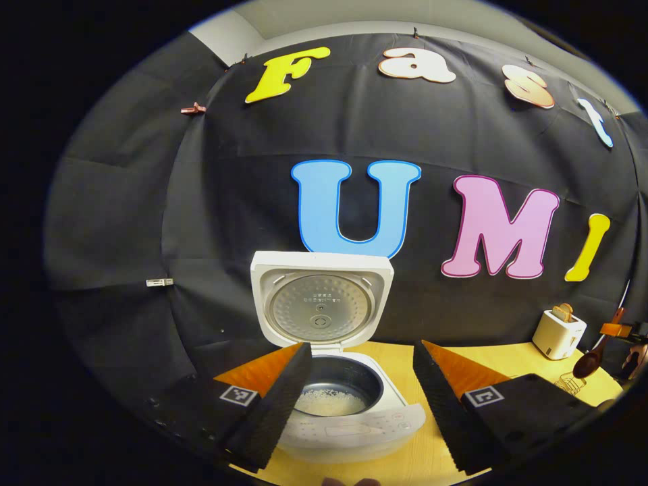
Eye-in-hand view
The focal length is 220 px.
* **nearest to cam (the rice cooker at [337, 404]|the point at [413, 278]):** the rice cooker at [337, 404]
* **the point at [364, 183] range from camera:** 20.6 in
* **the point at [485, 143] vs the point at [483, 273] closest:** the point at [485, 143]
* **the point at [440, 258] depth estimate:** 20.0 in
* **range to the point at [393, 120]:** 18.5 in
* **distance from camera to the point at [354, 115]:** 19.7 in
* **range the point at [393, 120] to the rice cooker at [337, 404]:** 31.6 in
